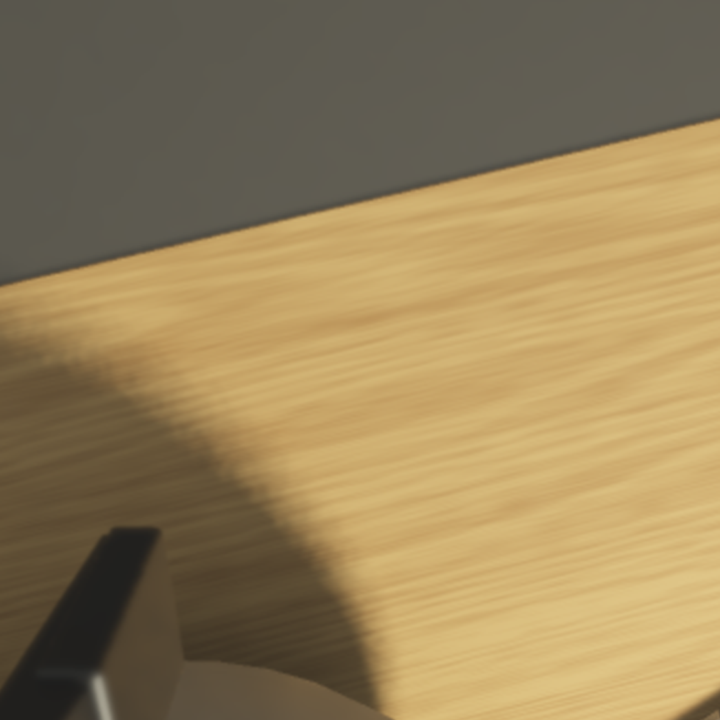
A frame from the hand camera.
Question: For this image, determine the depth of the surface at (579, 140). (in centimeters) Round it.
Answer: 18 cm, roughly.

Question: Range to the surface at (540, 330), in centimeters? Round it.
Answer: It's roughly 20 cm from the lens.

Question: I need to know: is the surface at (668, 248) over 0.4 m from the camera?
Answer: no

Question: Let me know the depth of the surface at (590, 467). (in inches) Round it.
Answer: The surface at (590, 467) sits about 9 in away.

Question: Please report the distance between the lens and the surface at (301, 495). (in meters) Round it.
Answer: 0.21 m.

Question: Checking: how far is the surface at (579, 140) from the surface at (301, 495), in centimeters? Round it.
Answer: Roughly 10 cm.

